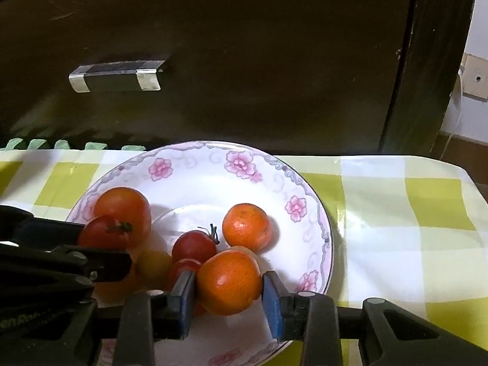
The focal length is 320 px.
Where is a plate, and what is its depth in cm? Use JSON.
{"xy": [191, 183], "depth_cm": 25.4}
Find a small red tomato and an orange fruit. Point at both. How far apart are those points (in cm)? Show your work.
Small red tomato: at (198, 245), depth ~ 19.5 cm
Orange fruit: at (246, 226), depth ~ 20.0 cm
Gap across the image ~ 3.2 cm
Depth gap = 20.0 - 19.5 = 0.5 cm
Total distance = sqrt(gap across the image**2 + depth gap**2) = sqrt(3.2**2 + 0.5**2) = 3.2 cm
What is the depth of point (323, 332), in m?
0.074
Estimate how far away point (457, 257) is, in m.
0.187
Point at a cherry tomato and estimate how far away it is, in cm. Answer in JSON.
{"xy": [126, 204], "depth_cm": 20.2}
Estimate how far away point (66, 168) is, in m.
0.298
